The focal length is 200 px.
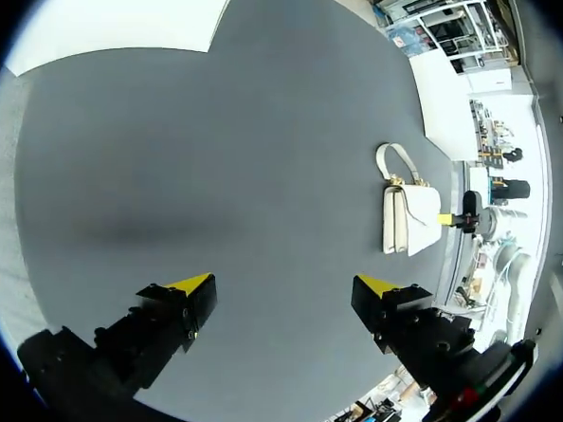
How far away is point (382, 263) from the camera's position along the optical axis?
1.240ft

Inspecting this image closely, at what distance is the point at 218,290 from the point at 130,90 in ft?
0.867

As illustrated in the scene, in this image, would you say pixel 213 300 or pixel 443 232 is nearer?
pixel 213 300

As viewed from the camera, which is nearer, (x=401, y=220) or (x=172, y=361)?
(x=172, y=361)

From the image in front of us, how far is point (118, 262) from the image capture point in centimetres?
16.4

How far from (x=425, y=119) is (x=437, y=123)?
4.7 centimetres

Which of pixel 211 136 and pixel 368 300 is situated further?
pixel 211 136

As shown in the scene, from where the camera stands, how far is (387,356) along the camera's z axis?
1.619ft

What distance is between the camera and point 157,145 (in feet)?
0.582

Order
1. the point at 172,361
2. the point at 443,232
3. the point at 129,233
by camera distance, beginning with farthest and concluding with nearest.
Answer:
the point at 443,232
the point at 172,361
the point at 129,233

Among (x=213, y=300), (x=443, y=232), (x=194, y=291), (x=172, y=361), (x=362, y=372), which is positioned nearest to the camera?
(x=194, y=291)

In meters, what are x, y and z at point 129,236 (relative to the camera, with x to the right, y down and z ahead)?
(-0.164, 0.028, 0.170)

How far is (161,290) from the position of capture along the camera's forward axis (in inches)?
2.94

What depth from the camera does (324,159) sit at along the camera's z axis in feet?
0.924

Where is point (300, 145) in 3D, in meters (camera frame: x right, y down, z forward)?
(0.026, -0.088, 0.260)

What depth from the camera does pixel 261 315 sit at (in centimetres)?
25.4

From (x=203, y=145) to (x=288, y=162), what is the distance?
0.109m

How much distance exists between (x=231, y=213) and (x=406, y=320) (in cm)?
20.1

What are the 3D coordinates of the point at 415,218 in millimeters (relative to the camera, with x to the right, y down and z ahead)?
(268, 16, 337)

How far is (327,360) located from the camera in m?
0.336

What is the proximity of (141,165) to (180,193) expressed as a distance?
55mm

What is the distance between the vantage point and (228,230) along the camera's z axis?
0.225 m

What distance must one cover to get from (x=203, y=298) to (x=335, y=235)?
9.60 inches
